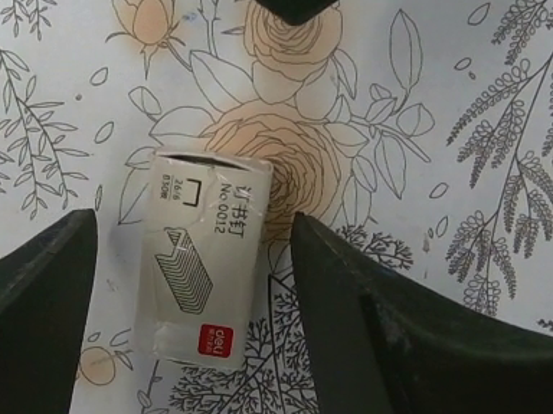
What is the depth value of point (461, 397)? No need to be exact. Say it as you would aloud.
=> six centimetres
What distance is point (314, 367) from the camera at? No need to be exact. Say it as you would aloud.
=> thirteen centimetres
Depth ordering question: point (356, 206) in front of point (303, 305) relative to the camera? (yes/no)
=> no
Point (317, 206) is how far from the camera? No need to be exact. Say it as you would aloud.
=> sixteen centimetres
Depth reading at point (454, 286)? No need to be exact. Say it as you would aloud.
=> seventeen centimetres
Point (470, 381) — depth? No need to be exact. Say it as you would aloud.
=> six centimetres
